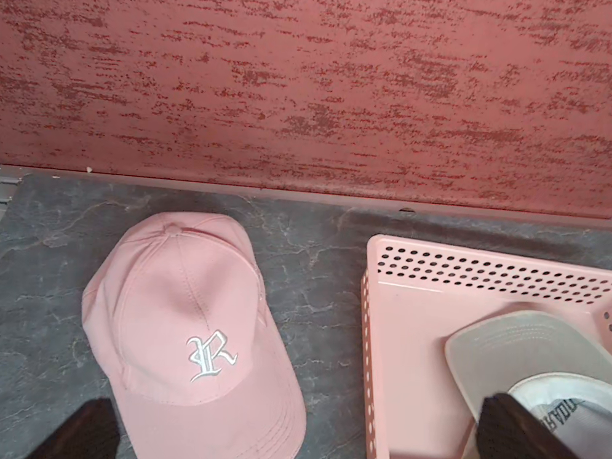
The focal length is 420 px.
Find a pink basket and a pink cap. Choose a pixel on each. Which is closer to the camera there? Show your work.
Pink basket: pixel (435, 287), depth ≈ 52.2 cm
Pink cap: pixel (176, 320), depth ≈ 35.9 cm
Depths: 35.9 < 52.2
Closer: pink cap
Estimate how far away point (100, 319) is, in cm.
37.8
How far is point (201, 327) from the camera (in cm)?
36.2
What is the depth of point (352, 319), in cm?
49.0
